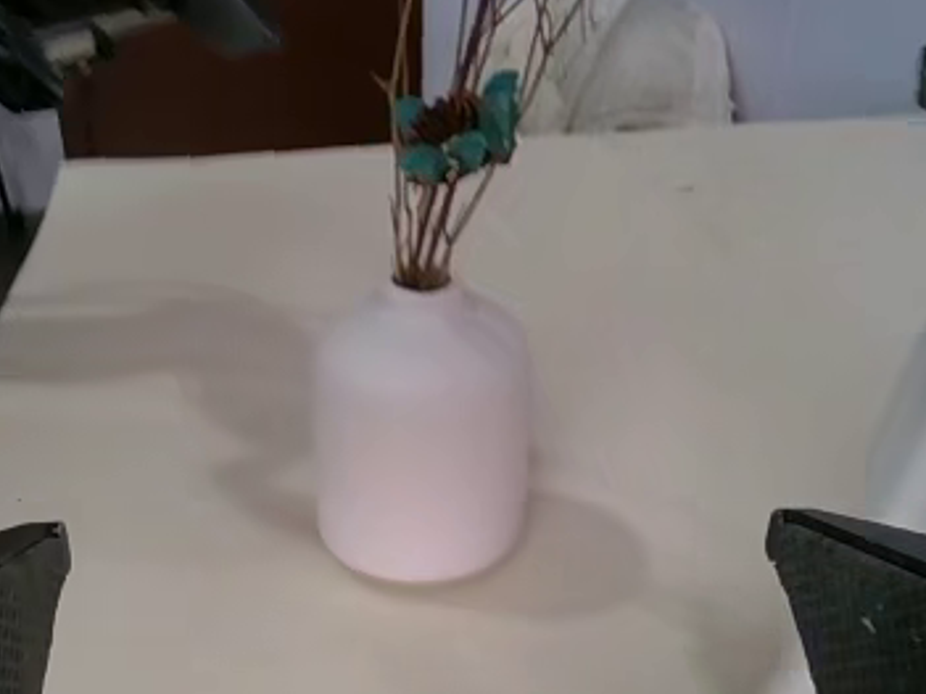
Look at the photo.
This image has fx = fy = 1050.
- width (the tall vase at 420,412): 7cm
